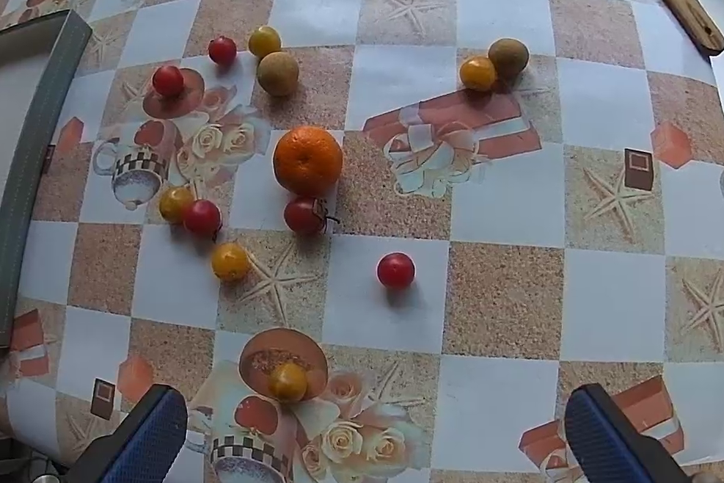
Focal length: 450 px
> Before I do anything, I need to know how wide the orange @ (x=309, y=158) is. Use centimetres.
3.8 cm
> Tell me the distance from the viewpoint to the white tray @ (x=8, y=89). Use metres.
0.317 m
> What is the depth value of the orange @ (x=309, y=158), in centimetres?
23.3 cm
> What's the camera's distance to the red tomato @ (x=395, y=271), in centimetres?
23.5 cm
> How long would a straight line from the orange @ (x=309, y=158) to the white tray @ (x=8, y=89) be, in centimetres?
36.2 cm
